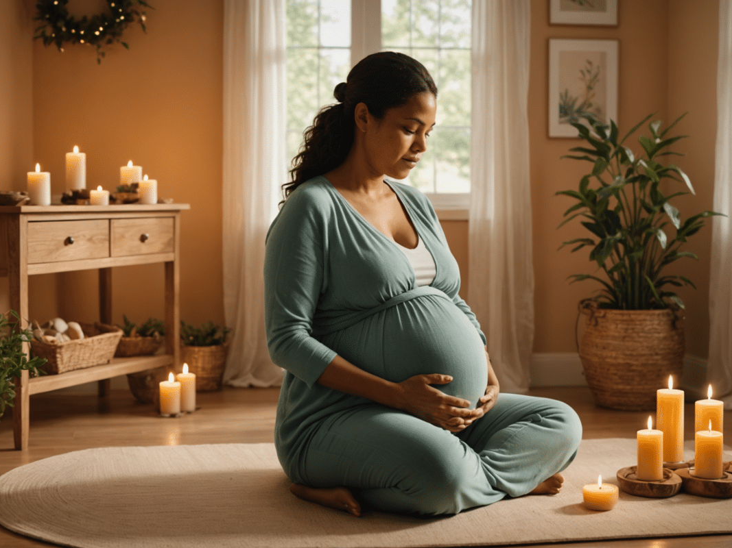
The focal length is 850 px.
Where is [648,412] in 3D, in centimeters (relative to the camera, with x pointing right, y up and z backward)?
(116, -57, -348)

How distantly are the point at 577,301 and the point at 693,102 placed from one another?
3.50 feet

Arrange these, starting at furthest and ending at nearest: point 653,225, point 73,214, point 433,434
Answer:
1. point 653,225
2. point 73,214
3. point 433,434

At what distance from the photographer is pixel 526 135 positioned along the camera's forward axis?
3930 mm

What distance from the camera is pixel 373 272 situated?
2031 mm

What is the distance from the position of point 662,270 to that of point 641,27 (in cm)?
117

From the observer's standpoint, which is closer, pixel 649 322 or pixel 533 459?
pixel 533 459

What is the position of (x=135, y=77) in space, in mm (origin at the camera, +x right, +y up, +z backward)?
(-1061, 905, -3914)

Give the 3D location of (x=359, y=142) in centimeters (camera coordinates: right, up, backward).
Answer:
(-2, 33, -216)

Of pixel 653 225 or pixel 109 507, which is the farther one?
pixel 653 225

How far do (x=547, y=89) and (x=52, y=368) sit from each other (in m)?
2.53

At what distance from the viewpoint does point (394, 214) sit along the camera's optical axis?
224cm

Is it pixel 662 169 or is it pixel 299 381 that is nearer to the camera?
pixel 299 381

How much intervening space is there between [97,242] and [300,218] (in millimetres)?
1381

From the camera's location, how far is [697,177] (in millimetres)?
3919

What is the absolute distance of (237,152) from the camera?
3.91 metres

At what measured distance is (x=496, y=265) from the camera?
154 inches

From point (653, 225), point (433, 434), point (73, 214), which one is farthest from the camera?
point (653, 225)

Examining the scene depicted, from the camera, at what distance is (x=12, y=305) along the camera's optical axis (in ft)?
9.07

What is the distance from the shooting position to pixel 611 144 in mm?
3840

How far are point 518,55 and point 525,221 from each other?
0.76 meters

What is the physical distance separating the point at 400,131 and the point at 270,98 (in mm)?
1984

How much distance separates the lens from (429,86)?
2066 millimetres
